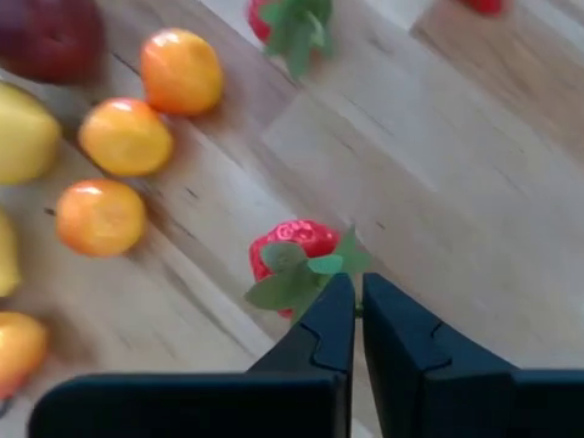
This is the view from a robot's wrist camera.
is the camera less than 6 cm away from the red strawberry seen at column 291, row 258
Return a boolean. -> False
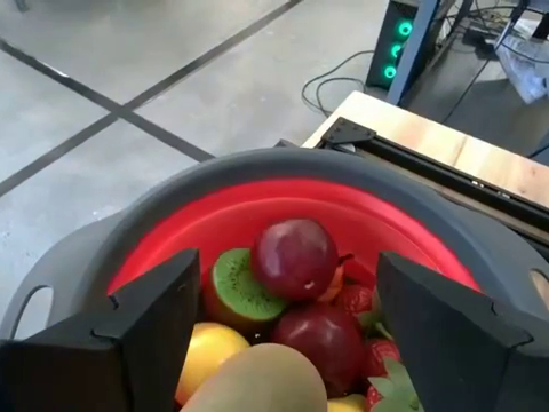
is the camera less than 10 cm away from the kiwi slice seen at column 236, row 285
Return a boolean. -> False
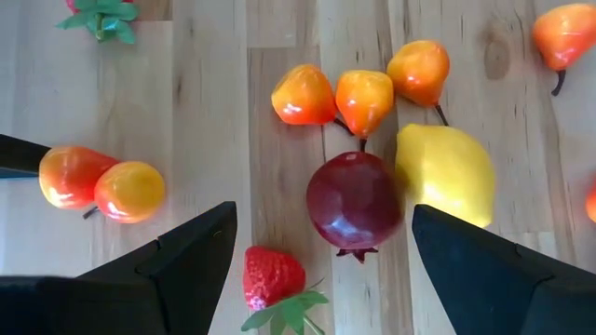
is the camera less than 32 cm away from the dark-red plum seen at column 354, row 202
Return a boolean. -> True
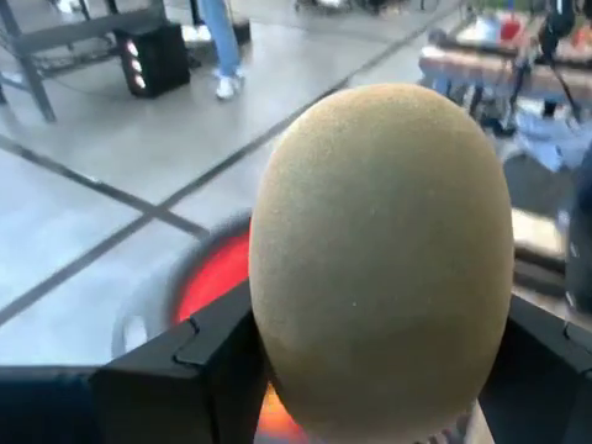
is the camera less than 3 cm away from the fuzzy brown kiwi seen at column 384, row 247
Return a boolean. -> False
